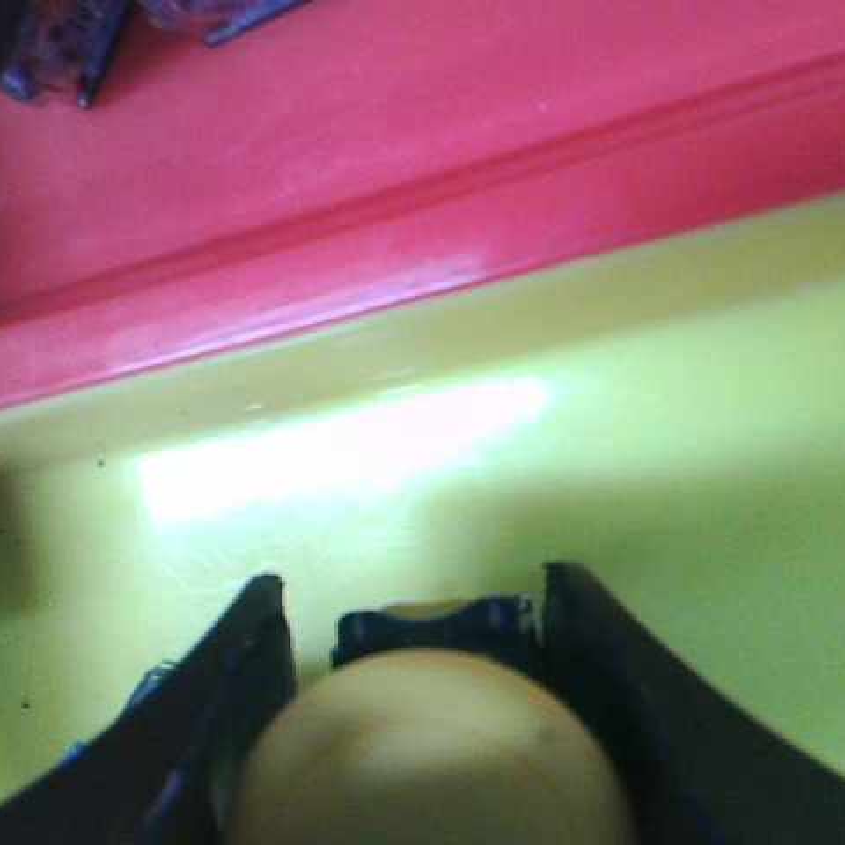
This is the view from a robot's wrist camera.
- in-plane offset from the gripper axis to the red tray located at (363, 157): 0.5 in to the left / 2.2 in up
- the red tray depth along approach from the jaw tips: 2.8 in
